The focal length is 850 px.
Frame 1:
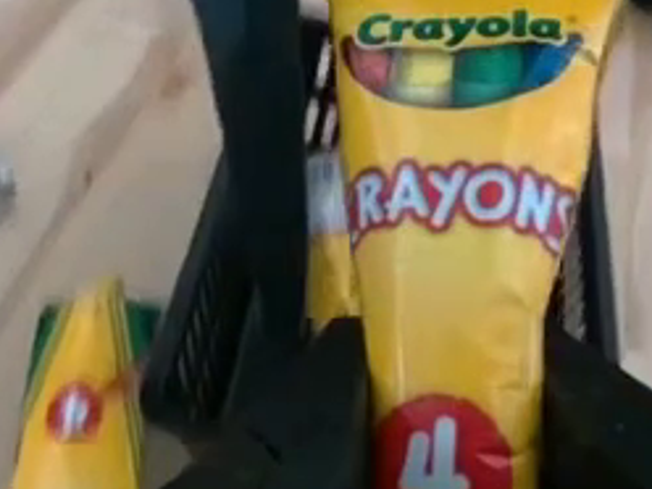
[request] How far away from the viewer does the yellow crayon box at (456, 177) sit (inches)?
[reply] 3.4
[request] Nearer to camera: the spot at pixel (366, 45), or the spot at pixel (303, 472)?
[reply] spot at pixel (303, 472)
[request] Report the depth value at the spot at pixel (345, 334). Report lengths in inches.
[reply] 3.9
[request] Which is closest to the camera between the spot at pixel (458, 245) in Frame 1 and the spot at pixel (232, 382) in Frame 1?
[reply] spot at pixel (458, 245) in Frame 1
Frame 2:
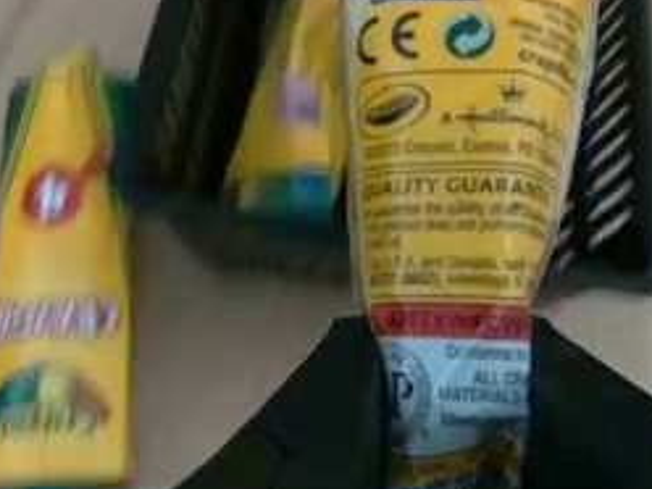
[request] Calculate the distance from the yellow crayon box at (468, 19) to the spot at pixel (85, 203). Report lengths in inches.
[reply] 4.7
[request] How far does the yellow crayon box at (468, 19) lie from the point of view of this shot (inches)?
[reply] 3.7
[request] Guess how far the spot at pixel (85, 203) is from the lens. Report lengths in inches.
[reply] 7.5
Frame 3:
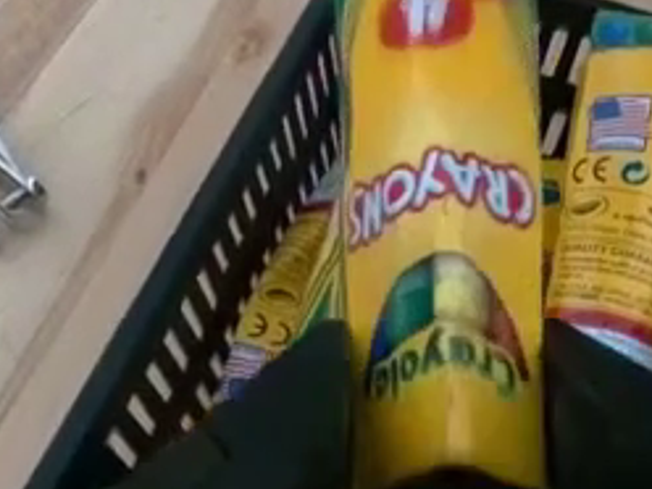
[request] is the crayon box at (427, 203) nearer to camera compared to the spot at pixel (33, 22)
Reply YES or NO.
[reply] YES
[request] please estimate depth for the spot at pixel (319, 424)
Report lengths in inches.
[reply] 3.0
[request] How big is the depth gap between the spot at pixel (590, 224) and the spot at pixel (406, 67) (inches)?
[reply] 2.0
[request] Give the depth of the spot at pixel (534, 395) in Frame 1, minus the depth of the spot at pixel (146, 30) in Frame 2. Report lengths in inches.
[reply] -6.1
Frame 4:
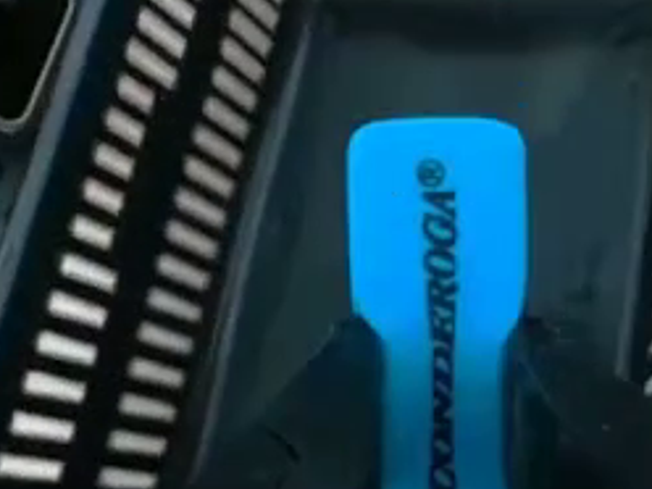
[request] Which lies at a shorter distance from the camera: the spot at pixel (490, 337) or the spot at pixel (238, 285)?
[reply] spot at pixel (490, 337)
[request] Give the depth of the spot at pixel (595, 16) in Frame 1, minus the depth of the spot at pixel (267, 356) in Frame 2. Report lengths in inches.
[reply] -4.4
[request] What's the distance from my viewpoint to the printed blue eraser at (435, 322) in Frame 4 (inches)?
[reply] 4.0
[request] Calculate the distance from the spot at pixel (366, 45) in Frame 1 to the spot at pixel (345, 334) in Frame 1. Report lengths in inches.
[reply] 1.3
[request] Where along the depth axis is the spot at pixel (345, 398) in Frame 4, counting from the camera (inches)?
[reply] 3.2
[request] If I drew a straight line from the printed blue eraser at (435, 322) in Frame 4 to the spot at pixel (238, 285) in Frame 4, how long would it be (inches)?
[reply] 3.8
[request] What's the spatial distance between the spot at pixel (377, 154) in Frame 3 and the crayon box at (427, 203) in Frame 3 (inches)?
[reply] 0.4
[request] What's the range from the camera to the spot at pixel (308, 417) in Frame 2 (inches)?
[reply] 3.0
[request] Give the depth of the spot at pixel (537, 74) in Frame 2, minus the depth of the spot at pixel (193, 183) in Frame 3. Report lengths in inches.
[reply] -5.2
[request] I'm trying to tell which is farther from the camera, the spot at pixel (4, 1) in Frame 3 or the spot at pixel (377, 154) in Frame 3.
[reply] spot at pixel (4, 1) in Frame 3
